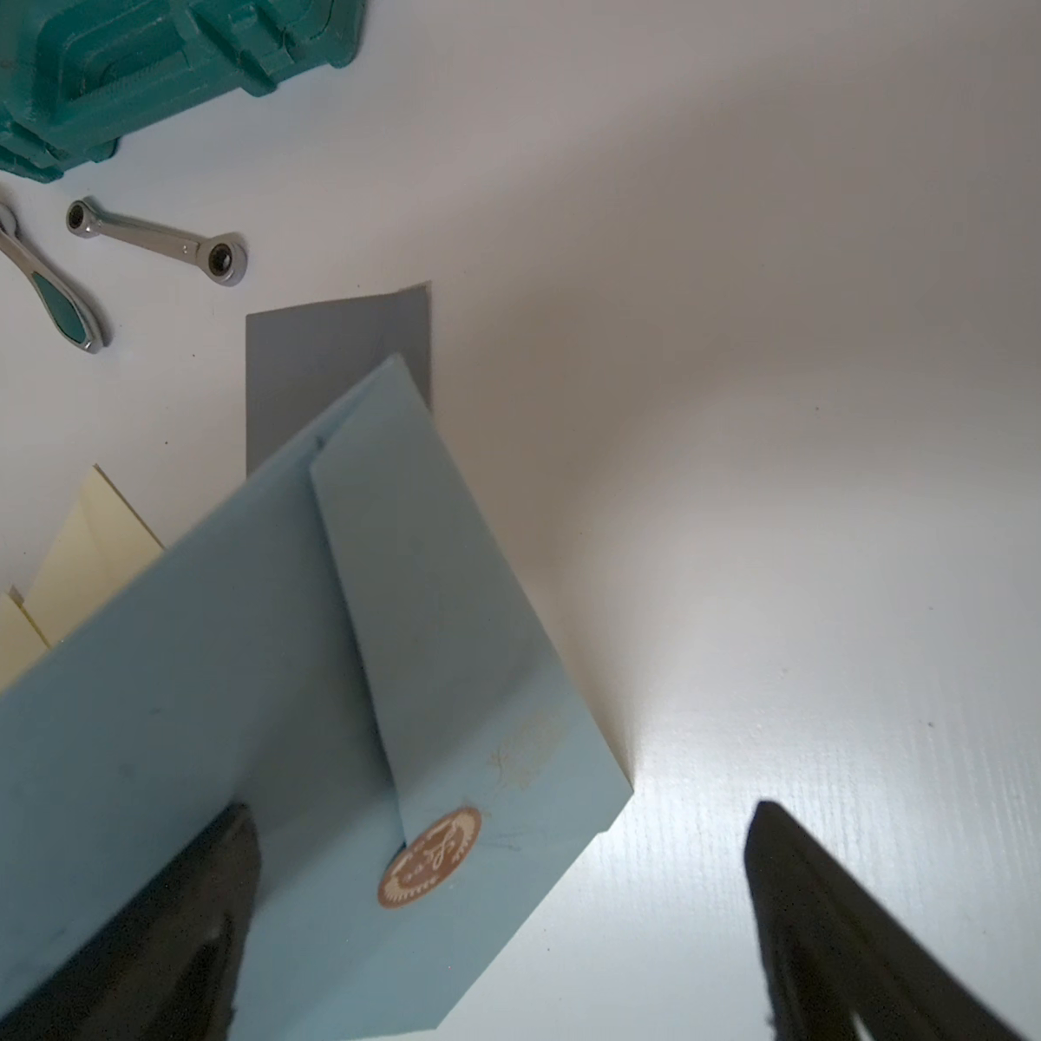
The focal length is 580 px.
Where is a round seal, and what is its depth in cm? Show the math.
Pixel: (430, 855)
Edge pixels: (379, 901), (480, 817)
Size in pixels = √((480 − 379)² + (901 − 817)²) = 131 px
True size ≈ 3.3 cm
Distance = focal length × true size / size in pixels = 580 × 3.3 / 131 = 14.6 cm
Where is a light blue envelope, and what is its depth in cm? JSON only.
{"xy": [191, 722], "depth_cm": 8.2}
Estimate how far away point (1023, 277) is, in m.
0.199
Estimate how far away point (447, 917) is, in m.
0.185
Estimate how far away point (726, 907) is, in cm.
22.8
